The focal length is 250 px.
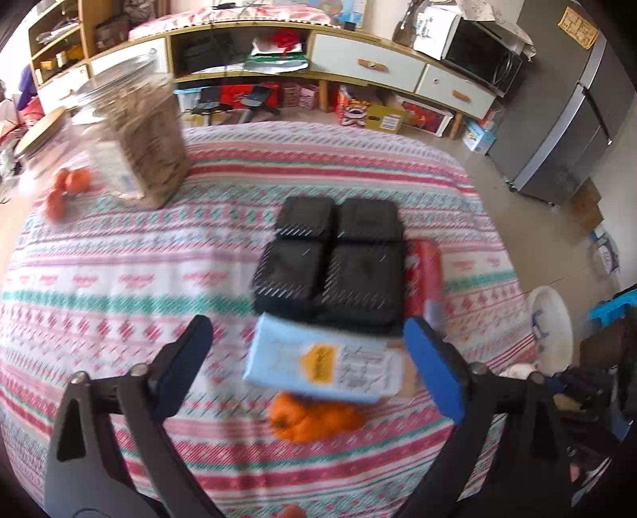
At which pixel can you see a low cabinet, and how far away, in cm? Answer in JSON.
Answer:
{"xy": [370, 64], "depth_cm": 71.9}

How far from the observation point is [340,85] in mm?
840

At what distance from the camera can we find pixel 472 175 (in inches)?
37.12

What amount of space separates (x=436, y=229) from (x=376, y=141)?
0.165 m

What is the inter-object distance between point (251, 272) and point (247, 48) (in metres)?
0.981

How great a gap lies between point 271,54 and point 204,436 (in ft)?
3.388

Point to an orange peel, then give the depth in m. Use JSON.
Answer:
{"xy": [314, 416], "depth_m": 0.134}

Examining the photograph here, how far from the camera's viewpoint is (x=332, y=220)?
0.186 m

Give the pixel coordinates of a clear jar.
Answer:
(135, 135)

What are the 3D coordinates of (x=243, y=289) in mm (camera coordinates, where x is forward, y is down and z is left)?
(195, 31, 53)

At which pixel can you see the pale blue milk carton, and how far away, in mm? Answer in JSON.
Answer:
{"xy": [318, 365], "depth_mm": 142}

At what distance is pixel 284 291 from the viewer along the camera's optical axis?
0.510 feet

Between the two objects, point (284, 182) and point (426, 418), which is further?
point (284, 182)

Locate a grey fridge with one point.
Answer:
[565, 132]

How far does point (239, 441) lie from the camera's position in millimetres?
132

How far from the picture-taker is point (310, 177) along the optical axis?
27.2 cm

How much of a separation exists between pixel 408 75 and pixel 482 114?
1.703 feet

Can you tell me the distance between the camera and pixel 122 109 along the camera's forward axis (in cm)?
13.4

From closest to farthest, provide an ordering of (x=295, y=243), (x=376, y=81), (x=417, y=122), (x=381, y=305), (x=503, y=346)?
(x=381, y=305) → (x=295, y=243) → (x=503, y=346) → (x=376, y=81) → (x=417, y=122)

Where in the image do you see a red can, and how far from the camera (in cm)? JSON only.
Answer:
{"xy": [424, 271], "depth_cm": 17.5}

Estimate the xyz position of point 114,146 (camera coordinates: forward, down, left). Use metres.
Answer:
(0.146, -0.089, 0.165)

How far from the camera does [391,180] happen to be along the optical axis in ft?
0.967

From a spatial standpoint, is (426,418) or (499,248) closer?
(426,418)
